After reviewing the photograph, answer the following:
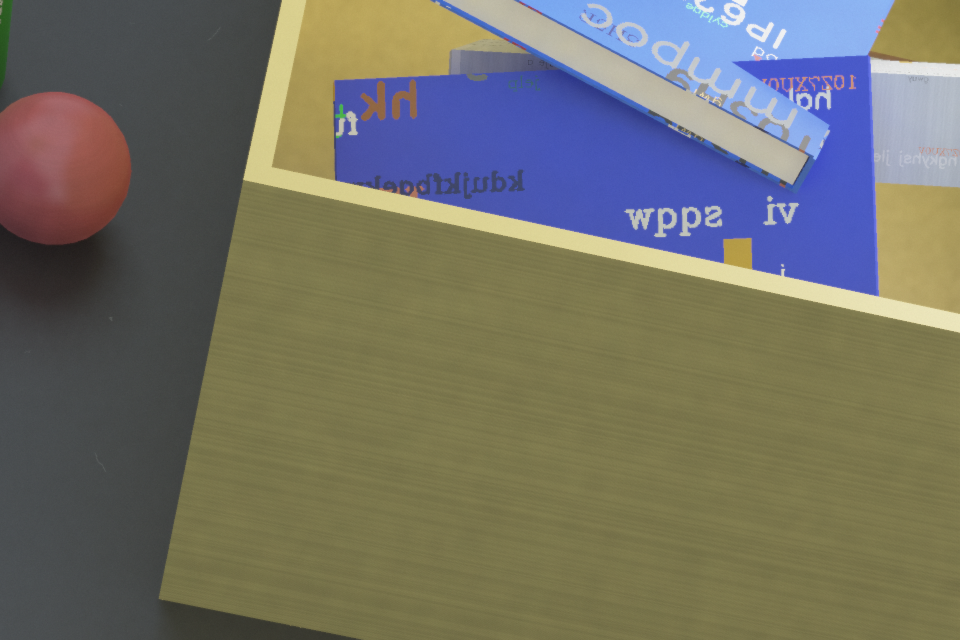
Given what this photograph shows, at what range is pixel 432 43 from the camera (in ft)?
3.779

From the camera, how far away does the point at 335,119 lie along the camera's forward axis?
92.6cm

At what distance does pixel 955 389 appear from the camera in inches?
32.75

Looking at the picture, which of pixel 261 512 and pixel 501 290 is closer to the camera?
pixel 501 290

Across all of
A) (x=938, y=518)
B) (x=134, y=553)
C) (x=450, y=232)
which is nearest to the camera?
(x=450, y=232)

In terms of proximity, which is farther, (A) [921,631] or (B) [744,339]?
(A) [921,631]

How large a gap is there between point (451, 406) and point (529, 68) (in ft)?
0.479

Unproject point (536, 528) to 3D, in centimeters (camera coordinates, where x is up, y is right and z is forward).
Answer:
(-6.8, 1.8, 90.7)

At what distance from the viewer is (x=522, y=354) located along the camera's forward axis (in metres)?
0.840

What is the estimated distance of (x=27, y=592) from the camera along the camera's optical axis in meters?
0.952

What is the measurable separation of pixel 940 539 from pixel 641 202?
145mm

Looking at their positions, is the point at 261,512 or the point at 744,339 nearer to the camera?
the point at 744,339

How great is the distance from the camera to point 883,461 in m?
0.862

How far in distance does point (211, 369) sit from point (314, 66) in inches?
11.58

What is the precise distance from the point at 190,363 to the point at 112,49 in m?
0.159

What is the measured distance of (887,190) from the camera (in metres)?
1.151

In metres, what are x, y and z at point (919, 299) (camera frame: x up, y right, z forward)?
(0.008, 0.176, 1.116)

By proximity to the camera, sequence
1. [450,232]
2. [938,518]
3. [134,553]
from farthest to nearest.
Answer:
[134,553] → [938,518] → [450,232]

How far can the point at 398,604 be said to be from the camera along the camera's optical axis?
0.948 meters

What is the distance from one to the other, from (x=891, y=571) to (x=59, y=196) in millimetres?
330

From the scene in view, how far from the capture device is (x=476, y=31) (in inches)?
45.72

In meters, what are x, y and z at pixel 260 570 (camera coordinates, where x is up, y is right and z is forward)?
(-0.085, -0.074, 0.941)

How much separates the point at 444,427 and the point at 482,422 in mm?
13
